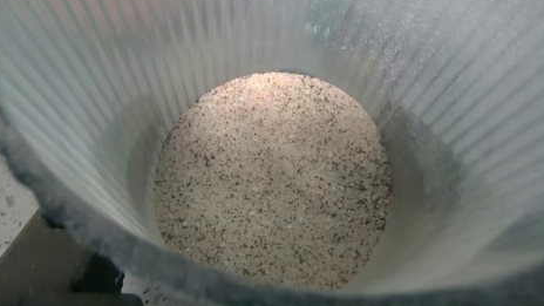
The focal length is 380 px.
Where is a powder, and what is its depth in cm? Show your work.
Position in the image: (273, 174)
Opposite edges: (161, 153), (389, 199)
Size in pixels = √((389 − 161)² + (199 − 153)²) = 233 px
Physical size ≈ 8.9 cm
Depth = focal length × physical size ÷ size in pixels = 380 × 8.9 ÷ 233 = 14.5 cm
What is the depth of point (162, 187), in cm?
14.5
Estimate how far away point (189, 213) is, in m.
0.140
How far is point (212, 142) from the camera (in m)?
0.152
